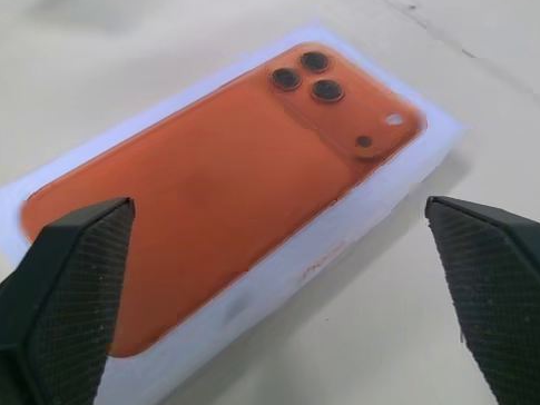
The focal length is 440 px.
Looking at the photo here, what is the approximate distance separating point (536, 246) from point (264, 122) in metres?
0.13

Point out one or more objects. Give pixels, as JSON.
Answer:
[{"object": "picture-printed lid", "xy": [216, 184]}]

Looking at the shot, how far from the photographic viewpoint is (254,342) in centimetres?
16.4

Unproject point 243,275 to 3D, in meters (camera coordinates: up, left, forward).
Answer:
(-0.024, 0.009, 0.148)

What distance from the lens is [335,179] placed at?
173 millimetres

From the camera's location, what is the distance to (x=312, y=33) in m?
0.23

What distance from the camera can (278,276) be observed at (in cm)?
15.4

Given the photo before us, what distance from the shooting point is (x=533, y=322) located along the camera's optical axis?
0.07 m

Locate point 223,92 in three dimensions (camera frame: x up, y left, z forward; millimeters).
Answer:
(49, 21, 193)

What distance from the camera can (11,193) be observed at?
15.9cm

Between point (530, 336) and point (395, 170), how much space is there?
116 millimetres

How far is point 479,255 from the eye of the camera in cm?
8.5

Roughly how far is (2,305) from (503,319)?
0.08 meters

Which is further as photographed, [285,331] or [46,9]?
[46,9]

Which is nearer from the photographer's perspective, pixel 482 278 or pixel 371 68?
pixel 482 278

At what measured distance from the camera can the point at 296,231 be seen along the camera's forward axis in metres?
0.16

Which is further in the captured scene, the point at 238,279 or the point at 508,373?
the point at 238,279

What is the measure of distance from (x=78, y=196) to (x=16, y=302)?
0.11 meters
